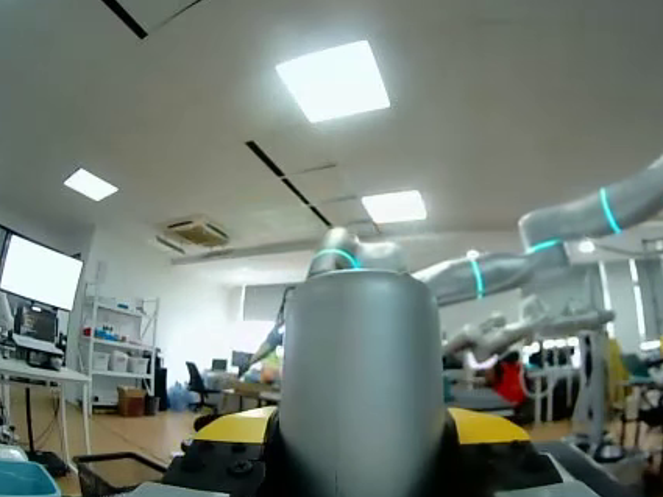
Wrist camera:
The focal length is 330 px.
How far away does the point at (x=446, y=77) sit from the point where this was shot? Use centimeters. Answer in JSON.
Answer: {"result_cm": 184}
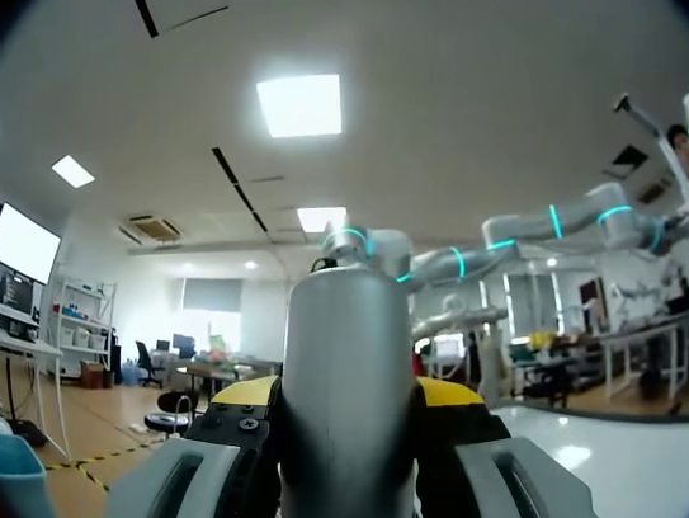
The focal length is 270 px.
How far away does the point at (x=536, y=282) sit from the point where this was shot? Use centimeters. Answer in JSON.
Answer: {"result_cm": 410}
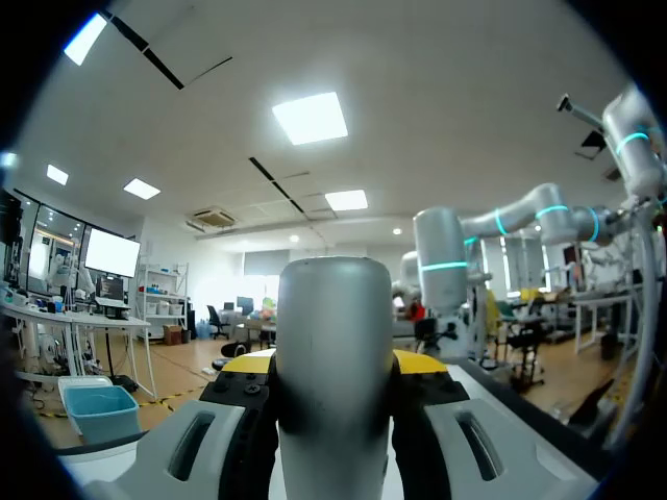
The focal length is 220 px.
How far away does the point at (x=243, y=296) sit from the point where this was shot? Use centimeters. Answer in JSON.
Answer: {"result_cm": 560}
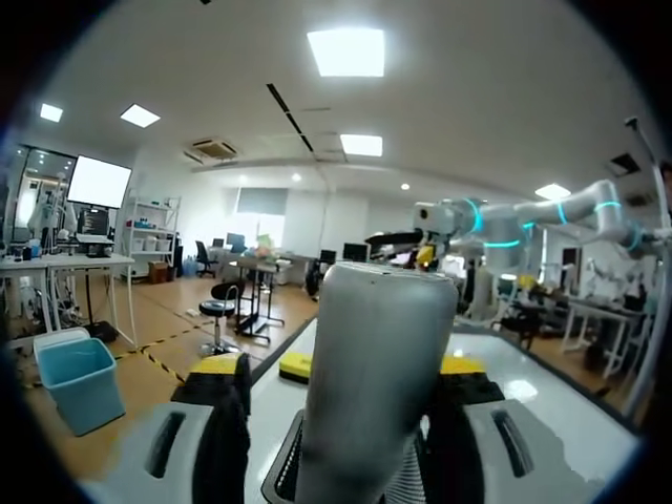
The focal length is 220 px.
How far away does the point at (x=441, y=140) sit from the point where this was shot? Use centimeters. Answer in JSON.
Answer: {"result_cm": 250}
